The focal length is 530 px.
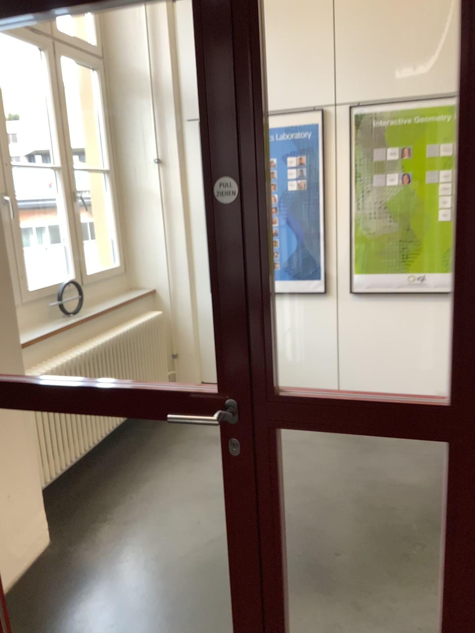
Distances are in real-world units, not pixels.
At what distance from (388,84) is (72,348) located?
2.67 meters

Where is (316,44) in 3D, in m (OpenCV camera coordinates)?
(0.54, -1.80, 3.60)

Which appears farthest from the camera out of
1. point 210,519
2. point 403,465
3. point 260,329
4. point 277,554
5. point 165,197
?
point 165,197

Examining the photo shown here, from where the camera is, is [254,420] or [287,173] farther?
[287,173]

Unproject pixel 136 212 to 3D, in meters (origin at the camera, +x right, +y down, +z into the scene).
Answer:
(-0.81, -0.78, 4.26)

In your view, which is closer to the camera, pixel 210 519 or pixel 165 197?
pixel 210 519

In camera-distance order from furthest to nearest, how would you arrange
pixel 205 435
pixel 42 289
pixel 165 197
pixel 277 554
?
pixel 165 197 > pixel 205 435 > pixel 42 289 > pixel 277 554

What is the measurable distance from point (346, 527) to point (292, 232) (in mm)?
2140

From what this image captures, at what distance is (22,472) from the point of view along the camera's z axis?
2.32 metres

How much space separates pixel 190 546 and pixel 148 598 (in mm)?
345

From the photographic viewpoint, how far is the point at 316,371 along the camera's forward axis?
13.6 feet

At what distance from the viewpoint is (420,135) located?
3.55m

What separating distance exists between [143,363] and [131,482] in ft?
3.29

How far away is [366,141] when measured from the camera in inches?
144

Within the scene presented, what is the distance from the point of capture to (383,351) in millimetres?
3930

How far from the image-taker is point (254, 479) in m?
1.43

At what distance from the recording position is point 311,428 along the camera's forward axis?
1.34 m

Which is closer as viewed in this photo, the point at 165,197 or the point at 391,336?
the point at 391,336

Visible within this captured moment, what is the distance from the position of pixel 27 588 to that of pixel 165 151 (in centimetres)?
302

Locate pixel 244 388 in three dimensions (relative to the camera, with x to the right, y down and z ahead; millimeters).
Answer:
(22, 201, 1358)

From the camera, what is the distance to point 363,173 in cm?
370

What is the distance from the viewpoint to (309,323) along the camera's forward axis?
4.06 metres

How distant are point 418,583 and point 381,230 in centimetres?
230
